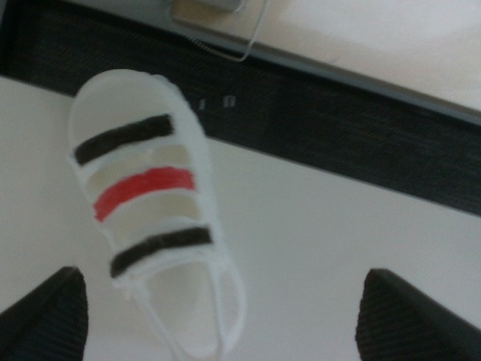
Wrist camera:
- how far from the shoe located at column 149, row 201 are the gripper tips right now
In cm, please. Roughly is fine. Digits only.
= 7
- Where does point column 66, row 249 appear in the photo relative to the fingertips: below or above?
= above
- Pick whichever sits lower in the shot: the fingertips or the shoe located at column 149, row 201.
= the fingertips
